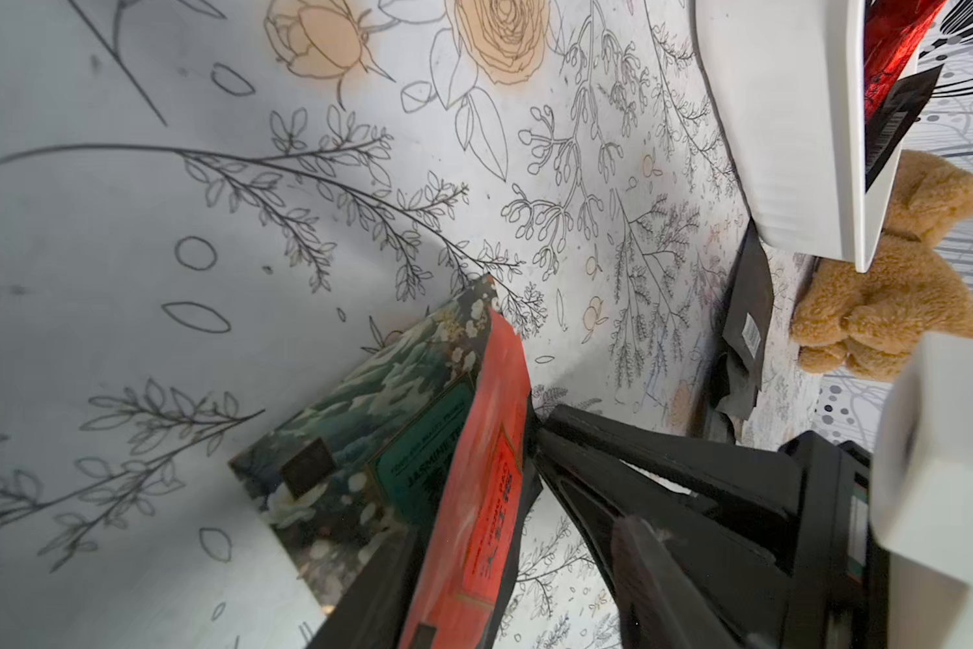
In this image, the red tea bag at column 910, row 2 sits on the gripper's right.
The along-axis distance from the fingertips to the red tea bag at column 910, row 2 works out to 213mm.
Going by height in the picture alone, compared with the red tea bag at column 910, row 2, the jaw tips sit lower.
